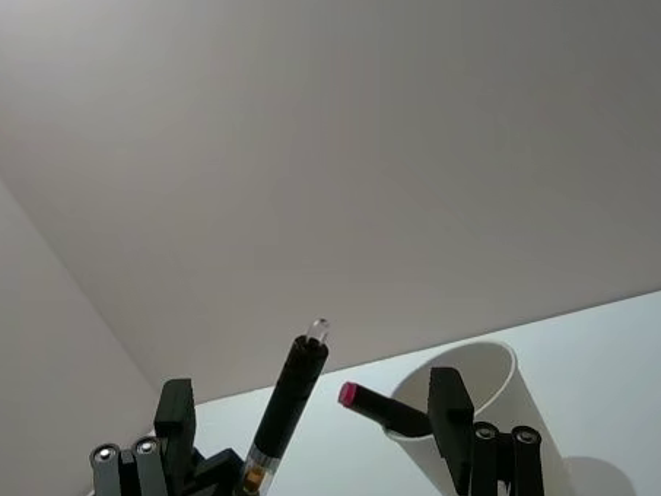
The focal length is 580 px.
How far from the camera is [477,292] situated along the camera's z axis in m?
0.607

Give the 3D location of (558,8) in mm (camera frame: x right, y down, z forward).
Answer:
(176, -186, 444)

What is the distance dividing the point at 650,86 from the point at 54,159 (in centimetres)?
73.1

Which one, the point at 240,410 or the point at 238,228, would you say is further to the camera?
the point at 240,410

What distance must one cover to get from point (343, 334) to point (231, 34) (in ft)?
1.234

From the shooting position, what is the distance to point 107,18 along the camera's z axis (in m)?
0.635

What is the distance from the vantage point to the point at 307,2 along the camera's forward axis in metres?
0.528

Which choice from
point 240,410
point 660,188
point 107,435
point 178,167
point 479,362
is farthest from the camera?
point 107,435

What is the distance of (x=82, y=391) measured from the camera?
87.5 centimetres

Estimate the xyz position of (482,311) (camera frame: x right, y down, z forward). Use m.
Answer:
(0.158, 0.066, 0.615)

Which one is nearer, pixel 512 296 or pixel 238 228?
pixel 512 296

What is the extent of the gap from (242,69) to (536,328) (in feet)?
1.303

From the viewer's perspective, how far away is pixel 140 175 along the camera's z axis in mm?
737

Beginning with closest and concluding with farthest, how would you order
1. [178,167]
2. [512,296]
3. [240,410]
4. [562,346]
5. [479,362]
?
[479,362], [562,346], [512,296], [178,167], [240,410]

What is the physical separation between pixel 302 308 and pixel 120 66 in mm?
369

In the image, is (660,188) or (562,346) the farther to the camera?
(562,346)

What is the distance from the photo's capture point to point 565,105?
18.82 inches

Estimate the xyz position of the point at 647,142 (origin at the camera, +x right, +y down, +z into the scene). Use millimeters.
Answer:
(251, -84, 465)

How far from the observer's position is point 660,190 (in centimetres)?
47.8

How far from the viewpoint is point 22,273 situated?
33.67 inches

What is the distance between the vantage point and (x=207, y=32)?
59.0 cm

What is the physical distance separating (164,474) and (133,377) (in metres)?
0.868

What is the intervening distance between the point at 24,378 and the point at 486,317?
654 millimetres
